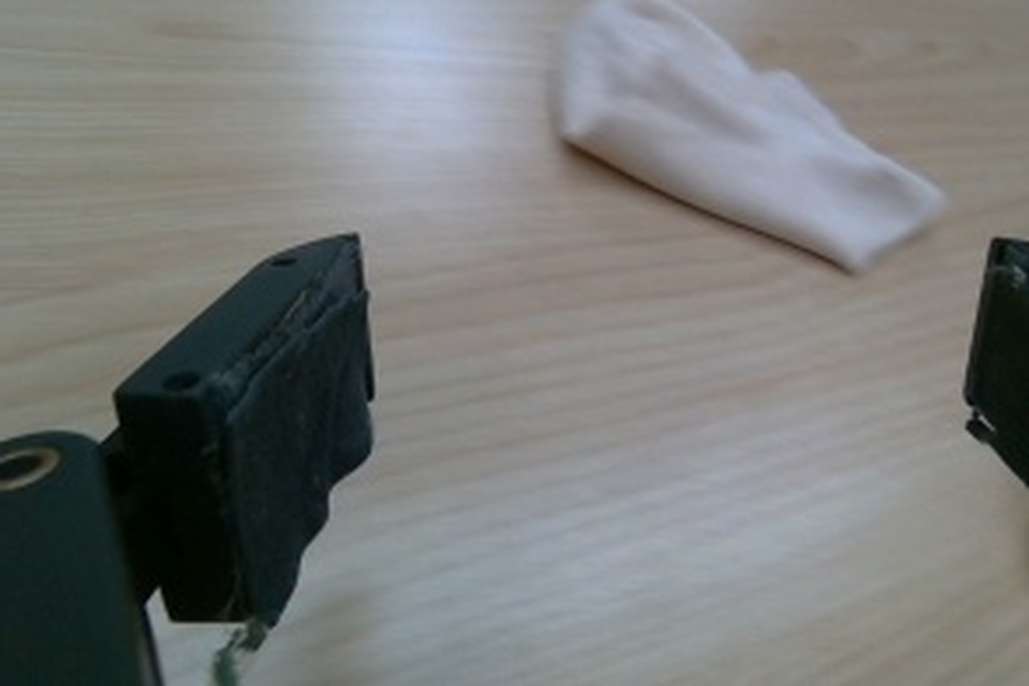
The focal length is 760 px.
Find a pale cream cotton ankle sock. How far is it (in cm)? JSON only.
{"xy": [715, 131], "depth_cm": 21.7}
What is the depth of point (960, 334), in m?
0.213
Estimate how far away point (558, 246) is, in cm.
19.6
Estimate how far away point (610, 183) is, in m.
0.218
